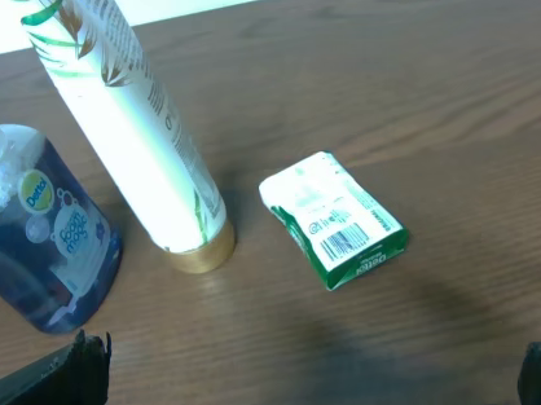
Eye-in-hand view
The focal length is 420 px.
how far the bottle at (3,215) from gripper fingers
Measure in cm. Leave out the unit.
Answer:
18.3
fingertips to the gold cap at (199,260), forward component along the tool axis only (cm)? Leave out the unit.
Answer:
15.2
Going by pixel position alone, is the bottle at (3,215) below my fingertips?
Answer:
no
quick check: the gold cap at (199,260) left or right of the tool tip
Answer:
left
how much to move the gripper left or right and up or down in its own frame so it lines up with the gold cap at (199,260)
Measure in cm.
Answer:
left by 7.0, down by 5.8
